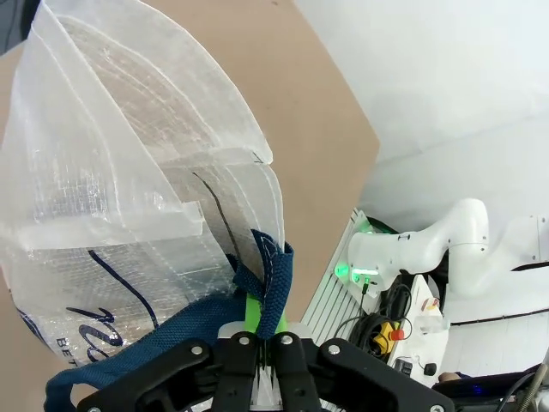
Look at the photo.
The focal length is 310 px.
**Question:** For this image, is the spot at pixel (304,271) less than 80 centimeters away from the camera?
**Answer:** yes

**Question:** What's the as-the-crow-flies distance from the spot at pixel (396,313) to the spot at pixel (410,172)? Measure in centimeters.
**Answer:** 54.3 centimeters

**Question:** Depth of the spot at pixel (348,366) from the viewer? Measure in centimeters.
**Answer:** 8.7 centimeters

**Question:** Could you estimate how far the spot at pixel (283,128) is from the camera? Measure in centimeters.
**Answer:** 53.9 centimeters

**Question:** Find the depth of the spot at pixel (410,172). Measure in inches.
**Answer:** 42.1 inches

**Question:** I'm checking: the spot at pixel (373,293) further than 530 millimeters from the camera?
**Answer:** yes

